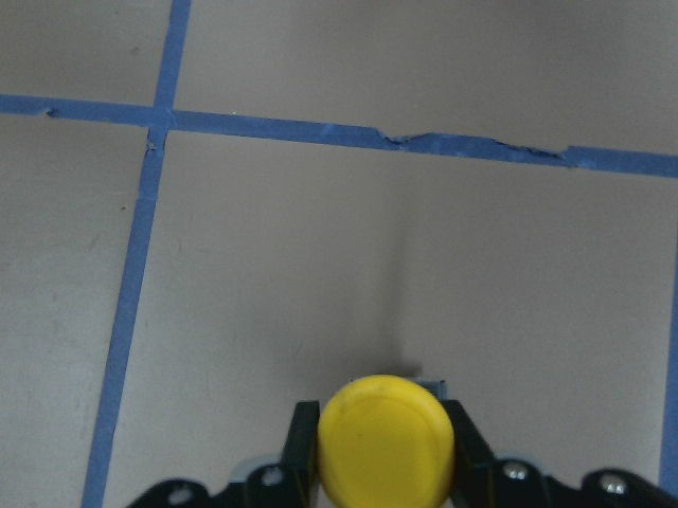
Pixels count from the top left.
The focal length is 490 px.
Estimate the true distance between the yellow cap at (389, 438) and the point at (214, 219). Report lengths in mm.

about 135 millimeters

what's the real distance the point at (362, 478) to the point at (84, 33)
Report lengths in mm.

about 246 millimeters

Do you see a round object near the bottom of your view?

Yes, there is a round object near the bottom of the view.

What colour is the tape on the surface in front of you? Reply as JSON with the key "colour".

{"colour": "blue"}

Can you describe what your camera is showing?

A round yellow object sits between black gripper fingers above a greyish surface marked with lines of blue tape.

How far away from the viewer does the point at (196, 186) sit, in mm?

about 230 millimeters

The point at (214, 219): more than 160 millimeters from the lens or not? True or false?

true

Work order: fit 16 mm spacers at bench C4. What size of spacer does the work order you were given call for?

16 mm

